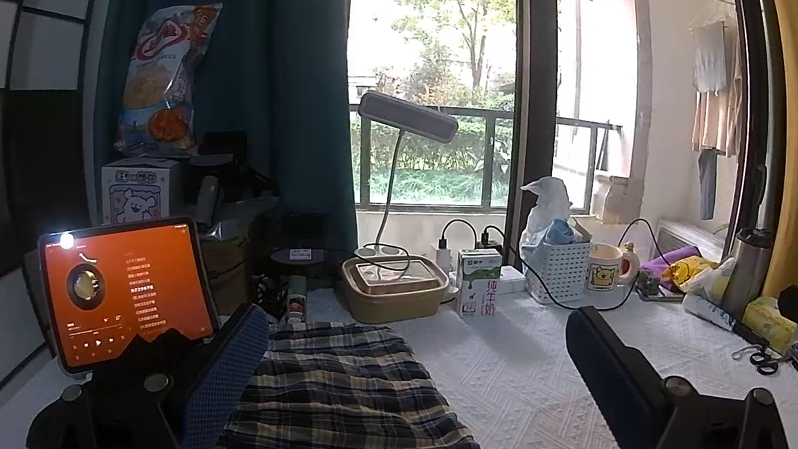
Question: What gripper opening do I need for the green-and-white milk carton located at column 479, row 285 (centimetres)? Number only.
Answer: 6.2

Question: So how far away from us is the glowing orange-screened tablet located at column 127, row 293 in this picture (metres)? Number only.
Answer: 0.324

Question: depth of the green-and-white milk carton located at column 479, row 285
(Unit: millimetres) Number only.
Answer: 540

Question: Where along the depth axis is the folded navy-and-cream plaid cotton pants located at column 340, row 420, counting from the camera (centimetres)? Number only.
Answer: 26.8

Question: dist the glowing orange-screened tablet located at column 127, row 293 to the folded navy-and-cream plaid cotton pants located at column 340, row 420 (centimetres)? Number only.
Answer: 31.2

